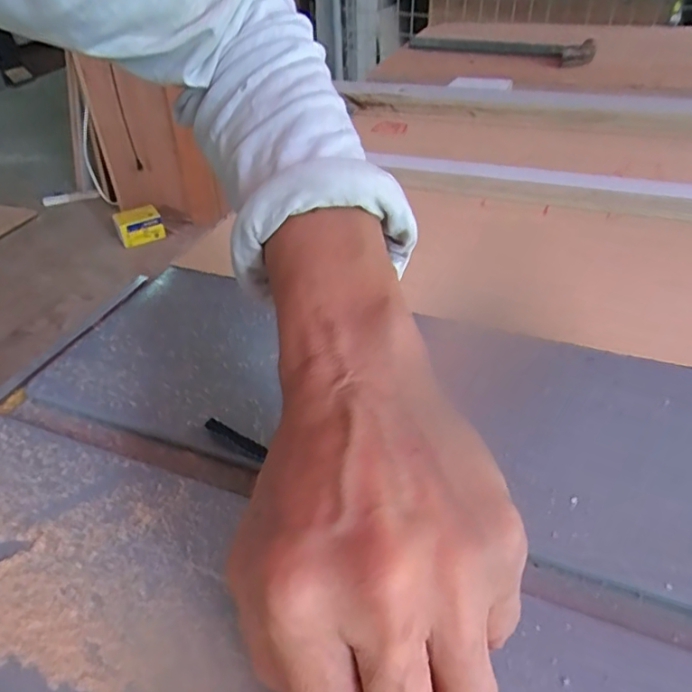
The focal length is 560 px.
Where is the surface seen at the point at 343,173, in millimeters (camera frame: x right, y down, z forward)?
(-1, -71, 230)

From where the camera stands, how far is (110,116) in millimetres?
1887

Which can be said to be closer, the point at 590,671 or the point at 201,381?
the point at 590,671

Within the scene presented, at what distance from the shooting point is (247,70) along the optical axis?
26.7 centimetres

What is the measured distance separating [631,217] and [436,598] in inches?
16.64

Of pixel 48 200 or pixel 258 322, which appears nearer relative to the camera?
pixel 258 322

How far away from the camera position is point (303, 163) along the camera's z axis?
0.765 feet

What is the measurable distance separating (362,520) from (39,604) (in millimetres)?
172

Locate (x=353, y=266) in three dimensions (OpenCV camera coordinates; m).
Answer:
(0.003, -0.031, 0.217)

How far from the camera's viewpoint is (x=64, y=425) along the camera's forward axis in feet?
1.097

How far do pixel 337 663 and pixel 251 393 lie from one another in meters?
0.198

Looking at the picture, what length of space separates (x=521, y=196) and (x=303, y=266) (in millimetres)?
336

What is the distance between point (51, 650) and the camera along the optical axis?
0.222 m

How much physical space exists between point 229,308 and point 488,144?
0.445 meters

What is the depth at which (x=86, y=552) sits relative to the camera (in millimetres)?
256

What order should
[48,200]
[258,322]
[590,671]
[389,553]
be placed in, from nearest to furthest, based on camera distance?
[389,553] < [590,671] < [258,322] < [48,200]

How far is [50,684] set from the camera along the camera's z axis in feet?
0.700

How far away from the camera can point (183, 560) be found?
0.251 meters

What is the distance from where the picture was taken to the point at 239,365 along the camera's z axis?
351mm

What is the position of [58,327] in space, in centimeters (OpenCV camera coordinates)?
(-84.5, -5.4, 164.2)

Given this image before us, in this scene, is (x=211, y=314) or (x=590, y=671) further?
(x=211, y=314)

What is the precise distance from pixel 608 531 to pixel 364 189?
0.616ft

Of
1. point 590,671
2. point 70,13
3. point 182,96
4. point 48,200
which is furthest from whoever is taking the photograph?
point 48,200
